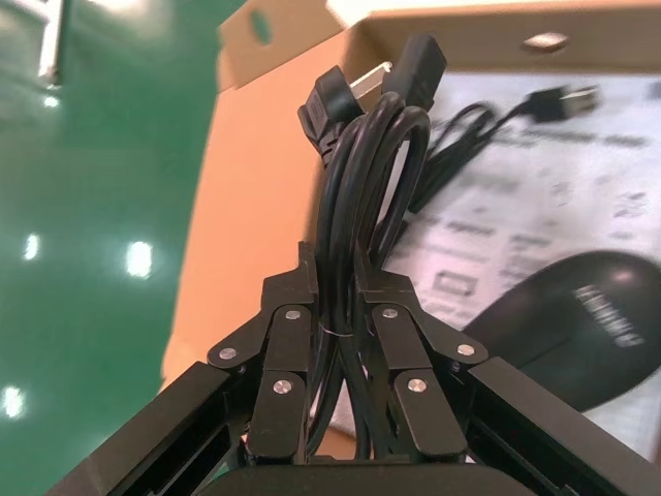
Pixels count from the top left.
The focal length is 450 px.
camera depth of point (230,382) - 3.9 in
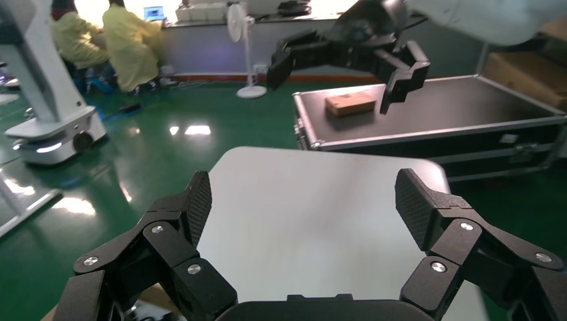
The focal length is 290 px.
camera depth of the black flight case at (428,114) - 59.5 in
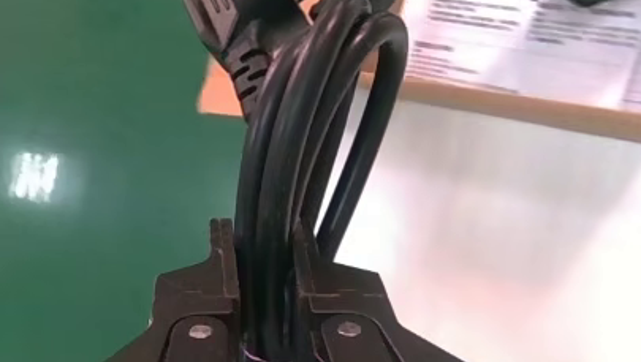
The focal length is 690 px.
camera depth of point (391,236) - 18.2 in
